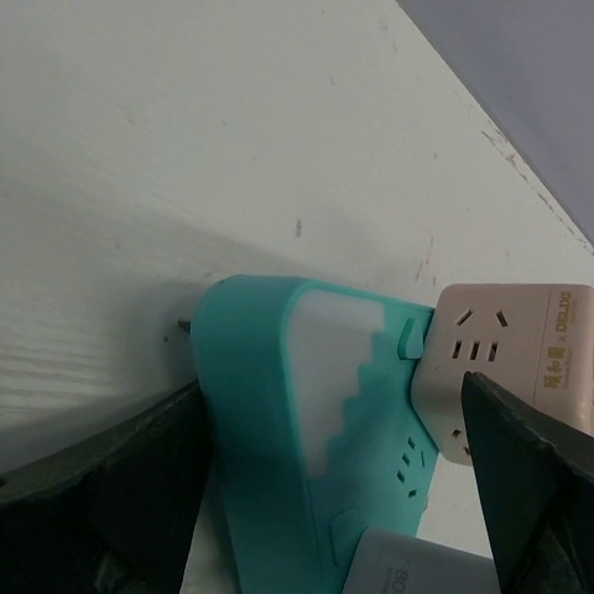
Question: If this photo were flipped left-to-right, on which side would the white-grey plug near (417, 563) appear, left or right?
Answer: left

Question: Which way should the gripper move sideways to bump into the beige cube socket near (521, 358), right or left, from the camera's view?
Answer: right

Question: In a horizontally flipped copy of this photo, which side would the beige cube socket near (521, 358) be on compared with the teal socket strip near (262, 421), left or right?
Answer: left

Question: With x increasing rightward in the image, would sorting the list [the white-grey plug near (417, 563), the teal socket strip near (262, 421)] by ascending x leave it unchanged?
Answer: no

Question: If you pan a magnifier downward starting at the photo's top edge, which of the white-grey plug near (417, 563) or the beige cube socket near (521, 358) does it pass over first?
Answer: the beige cube socket

